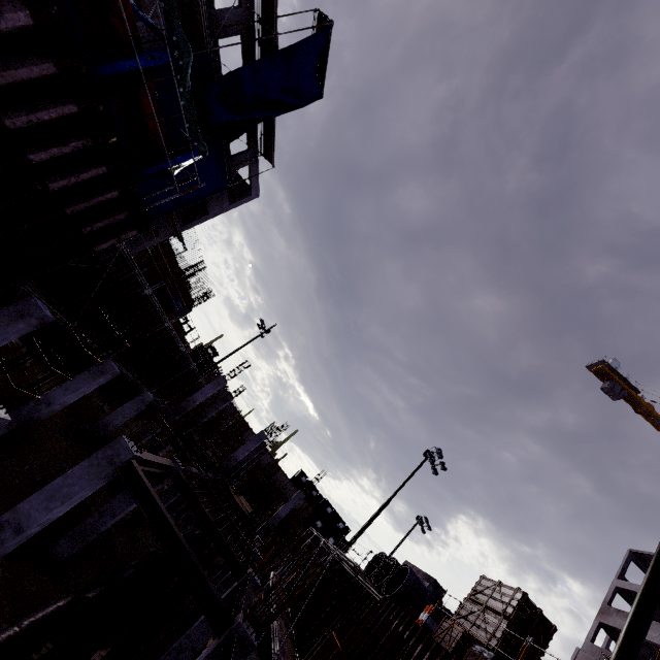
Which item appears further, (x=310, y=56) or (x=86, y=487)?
(x=310, y=56)

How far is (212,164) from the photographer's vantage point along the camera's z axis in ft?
67.3

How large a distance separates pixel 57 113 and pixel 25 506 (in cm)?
801

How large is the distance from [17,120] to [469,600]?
1601 centimetres

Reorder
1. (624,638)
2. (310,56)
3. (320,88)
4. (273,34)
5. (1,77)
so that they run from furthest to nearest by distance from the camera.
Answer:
(320,88) → (310,56) → (273,34) → (624,638) → (1,77)

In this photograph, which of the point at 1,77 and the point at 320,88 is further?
the point at 320,88

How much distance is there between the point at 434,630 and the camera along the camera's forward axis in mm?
11211

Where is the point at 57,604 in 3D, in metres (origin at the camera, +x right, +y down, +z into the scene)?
(-6.05, 6.09, 7.32)

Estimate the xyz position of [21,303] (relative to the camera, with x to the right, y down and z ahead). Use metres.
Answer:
(-8.64, -0.74, 9.23)

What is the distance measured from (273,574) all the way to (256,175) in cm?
2926

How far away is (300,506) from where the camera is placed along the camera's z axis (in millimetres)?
49844

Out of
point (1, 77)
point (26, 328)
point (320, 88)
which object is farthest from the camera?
point (320, 88)

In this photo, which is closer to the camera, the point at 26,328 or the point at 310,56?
the point at 26,328

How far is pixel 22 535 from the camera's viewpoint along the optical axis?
7.19 metres

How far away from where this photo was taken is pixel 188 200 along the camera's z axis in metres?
21.3

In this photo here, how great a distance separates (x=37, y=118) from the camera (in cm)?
446

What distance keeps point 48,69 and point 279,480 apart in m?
53.9

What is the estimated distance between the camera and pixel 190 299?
32656mm

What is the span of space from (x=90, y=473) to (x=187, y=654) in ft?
24.1

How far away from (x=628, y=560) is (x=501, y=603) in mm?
40261

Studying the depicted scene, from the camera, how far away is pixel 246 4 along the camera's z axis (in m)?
16.9

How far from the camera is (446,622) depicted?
10797 mm

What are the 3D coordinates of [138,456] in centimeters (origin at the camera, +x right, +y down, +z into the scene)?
(-487, 322, 840)
